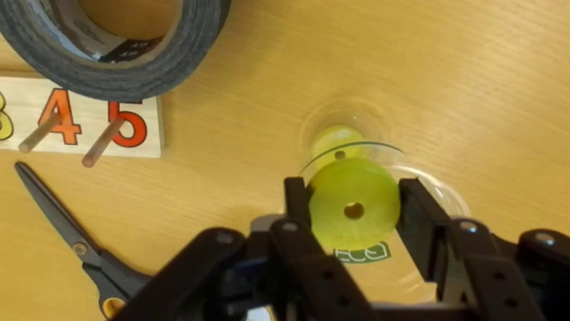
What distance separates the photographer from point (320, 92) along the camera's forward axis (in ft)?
0.93

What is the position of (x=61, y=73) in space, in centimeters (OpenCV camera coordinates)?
(-11.9, -4.7, 22.9)

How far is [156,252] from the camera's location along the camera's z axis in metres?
0.36

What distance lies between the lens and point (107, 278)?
1.189 feet

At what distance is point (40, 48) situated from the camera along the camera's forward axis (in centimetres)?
22.0

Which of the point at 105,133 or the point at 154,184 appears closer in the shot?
the point at 105,133

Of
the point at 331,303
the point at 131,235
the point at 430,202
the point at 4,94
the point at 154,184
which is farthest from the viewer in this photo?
the point at 131,235

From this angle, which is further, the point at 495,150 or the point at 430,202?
the point at 495,150

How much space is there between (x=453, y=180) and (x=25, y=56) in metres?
0.28

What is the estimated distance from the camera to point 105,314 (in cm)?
38.3

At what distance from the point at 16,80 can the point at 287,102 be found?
0.17 meters

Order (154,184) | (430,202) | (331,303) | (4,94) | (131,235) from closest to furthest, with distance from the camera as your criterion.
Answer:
(331,303), (430,202), (4,94), (154,184), (131,235)

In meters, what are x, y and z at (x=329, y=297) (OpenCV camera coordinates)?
(0.009, 0.028, 0.091)

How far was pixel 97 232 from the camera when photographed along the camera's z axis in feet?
1.15

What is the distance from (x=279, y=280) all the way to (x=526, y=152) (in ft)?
0.83

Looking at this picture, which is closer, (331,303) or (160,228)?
(331,303)

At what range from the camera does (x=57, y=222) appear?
13.24 inches

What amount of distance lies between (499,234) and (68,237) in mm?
335

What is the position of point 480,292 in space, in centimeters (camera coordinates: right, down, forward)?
(4.1, 2.7, 9.3)

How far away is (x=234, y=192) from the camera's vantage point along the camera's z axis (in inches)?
12.78

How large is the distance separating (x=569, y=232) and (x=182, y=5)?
0.32m

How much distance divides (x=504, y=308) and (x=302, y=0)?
21.0 centimetres

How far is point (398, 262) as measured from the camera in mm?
354
